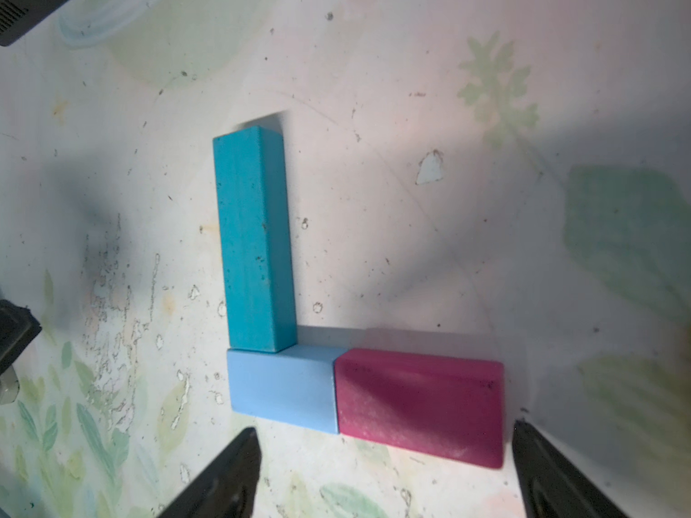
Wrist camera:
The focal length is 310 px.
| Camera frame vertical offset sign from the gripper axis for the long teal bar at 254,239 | up |
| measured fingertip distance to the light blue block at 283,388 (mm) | 54 |
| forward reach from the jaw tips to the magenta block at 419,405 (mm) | 10 |
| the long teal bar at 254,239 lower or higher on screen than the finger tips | higher |
